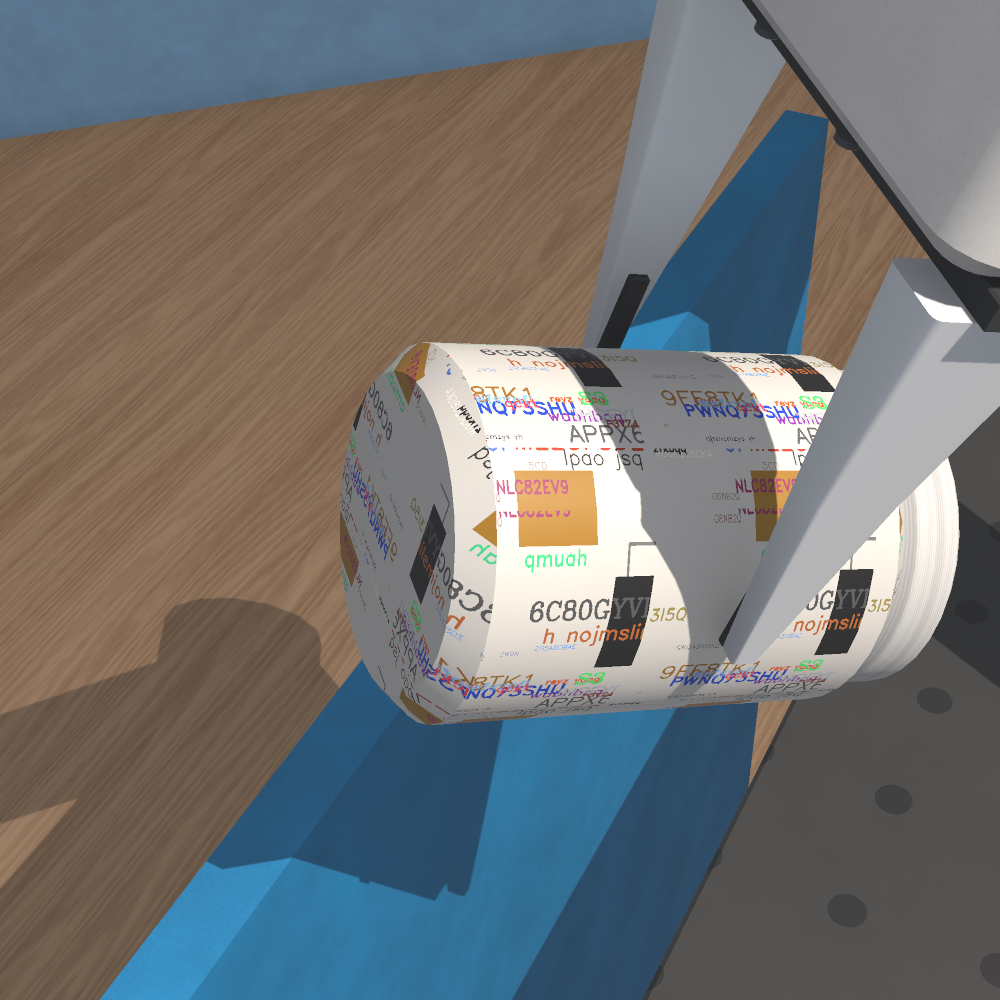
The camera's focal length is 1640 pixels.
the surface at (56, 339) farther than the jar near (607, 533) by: 72.2 inches
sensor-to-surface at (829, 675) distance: 14.0 inches
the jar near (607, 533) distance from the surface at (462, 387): 1.6 inches
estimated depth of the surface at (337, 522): 73.6 inches
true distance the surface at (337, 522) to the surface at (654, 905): 41.1 inches
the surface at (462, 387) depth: 12.5 inches
